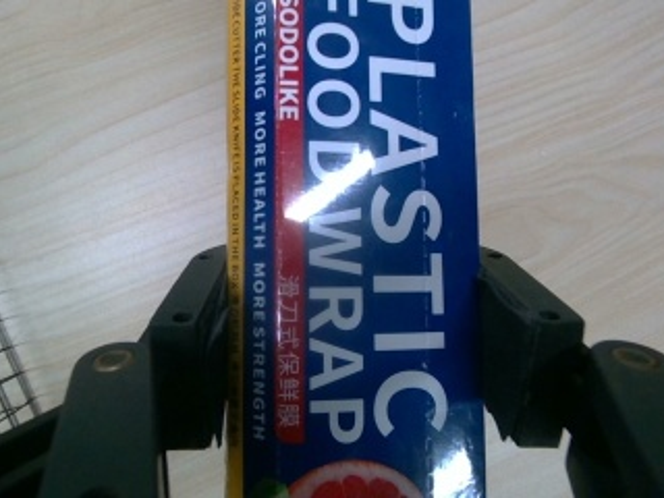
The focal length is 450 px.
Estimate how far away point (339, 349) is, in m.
0.082
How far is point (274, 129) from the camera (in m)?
0.086
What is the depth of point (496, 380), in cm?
8.0
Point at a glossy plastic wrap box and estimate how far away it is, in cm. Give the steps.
Location: (355, 420)
Endpoints: (229, 249), (476, 249)
Span in the image = 476 - 229 = 247 px
Physical span: about 4.8 cm
Distance from the camera = focal length * physical span / span in the image = 450 * 4.8 / 247 = 8.7 cm
